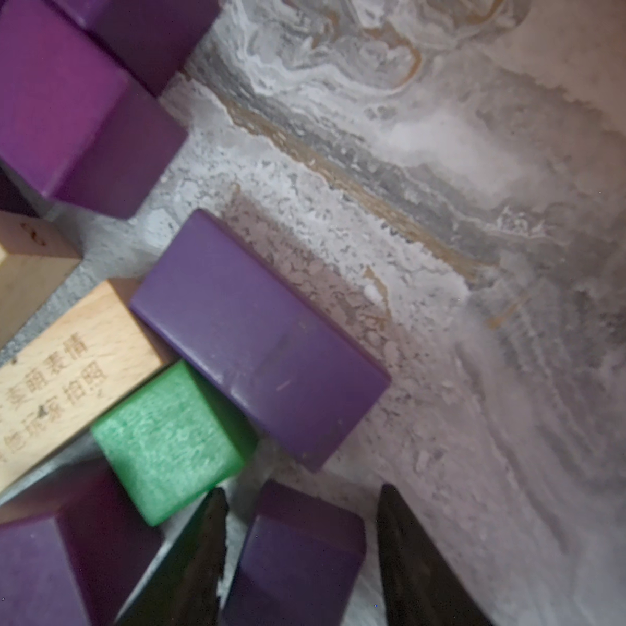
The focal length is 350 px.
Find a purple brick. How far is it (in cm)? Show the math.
Position in the image: (296, 557)
Endpoints: (241, 551), (352, 587)
Size in pixels = √((352 − 241)² + (587 − 551)²) = 117 px
Real size ≈ 2.7 cm
Depth = focal length × real size / size in pixels = 350 × 2.7 / 117 = 8.1 cm
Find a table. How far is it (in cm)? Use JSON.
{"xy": [553, 271], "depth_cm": 9.0}
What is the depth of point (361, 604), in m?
0.100
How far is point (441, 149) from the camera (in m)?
0.091
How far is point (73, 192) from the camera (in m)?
0.076
